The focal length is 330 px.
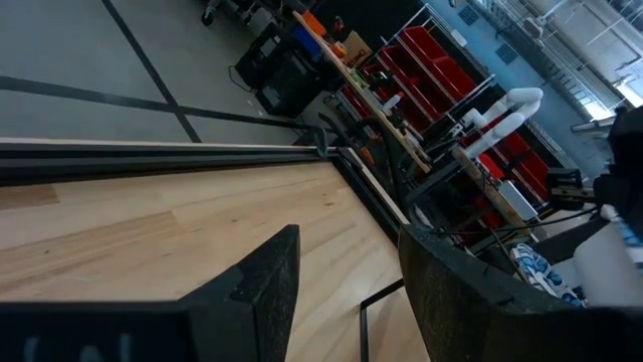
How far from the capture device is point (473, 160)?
239.1 centimetres

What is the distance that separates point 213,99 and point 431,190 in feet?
6.05

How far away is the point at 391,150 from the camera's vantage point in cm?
253.6

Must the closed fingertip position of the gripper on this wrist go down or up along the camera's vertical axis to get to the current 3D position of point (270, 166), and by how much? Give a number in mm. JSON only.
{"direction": "up", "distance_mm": 45}

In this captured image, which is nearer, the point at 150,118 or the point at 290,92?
the point at 150,118

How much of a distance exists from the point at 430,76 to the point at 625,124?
153.67 inches

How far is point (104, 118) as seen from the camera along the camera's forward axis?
145.3 centimetres

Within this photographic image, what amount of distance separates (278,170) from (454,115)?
3849mm

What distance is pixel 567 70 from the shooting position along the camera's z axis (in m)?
3.64

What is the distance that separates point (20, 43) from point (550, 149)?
4483 millimetres

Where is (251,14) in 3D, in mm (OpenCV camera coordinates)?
(-872, -2059, 3922)

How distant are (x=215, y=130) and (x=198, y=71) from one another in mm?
638

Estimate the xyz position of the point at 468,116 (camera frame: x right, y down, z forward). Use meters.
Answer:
(1.051, -0.494, 2.346)

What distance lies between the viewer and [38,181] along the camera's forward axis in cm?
22.1

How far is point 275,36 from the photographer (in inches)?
111.86

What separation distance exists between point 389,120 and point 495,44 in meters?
2.21

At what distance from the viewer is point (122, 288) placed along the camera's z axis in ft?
0.71

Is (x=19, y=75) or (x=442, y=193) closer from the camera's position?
(x=19, y=75)

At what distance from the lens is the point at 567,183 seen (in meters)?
0.40

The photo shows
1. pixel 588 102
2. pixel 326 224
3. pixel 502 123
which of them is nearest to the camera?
pixel 326 224

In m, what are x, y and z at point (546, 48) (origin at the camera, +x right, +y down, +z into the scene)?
(2.553, -1.555, 3.690)

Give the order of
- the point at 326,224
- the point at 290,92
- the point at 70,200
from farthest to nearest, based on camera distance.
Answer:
the point at 290,92, the point at 326,224, the point at 70,200

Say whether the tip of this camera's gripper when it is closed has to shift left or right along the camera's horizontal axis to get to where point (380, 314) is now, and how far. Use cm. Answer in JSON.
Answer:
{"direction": "right", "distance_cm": 6.5}

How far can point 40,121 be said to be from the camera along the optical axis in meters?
1.21

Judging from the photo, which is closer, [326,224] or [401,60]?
[326,224]

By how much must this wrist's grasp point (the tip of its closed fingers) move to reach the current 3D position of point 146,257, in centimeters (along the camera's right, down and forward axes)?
(-14.4, 3.6, 13.4)

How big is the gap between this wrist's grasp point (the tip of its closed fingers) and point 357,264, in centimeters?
37.8
